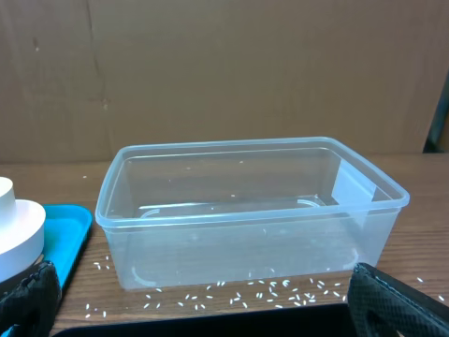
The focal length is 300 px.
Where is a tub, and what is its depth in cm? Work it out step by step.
Position in the image: (242, 215)
Edges: (96, 220), (407, 204)
Size in the image = √((407 − 96)² + (220 − 204)²) = 311 px
Actual size ≈ 30.4 cm
Depth = focal length × actual size ÷ size in the image = 300 × 30.4 ÷ 311 = 29.3 cm
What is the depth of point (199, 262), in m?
0.316
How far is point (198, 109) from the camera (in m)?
0.600
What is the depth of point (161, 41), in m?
0.540
